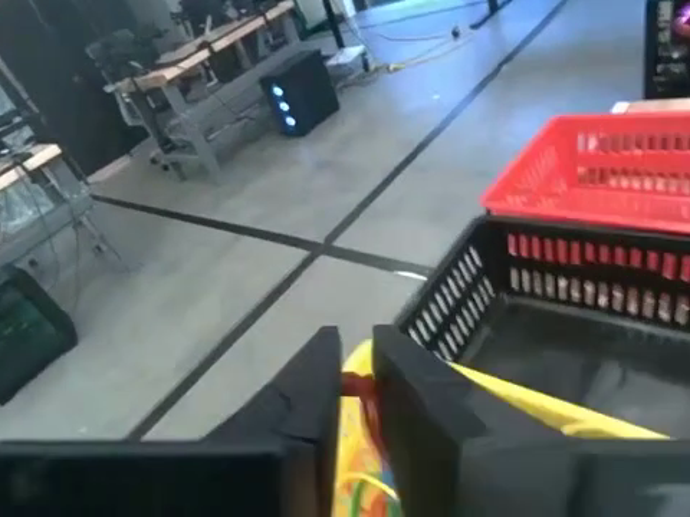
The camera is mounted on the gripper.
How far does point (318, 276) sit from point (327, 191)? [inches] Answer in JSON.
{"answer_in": 29.7}

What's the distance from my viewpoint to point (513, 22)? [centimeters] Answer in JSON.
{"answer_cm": 381.4}

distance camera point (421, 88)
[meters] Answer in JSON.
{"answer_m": 3.428}

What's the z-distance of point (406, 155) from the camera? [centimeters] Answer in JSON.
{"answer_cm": 269.7}

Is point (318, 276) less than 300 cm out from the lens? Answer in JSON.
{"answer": true}

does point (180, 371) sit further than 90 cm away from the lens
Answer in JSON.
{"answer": true}

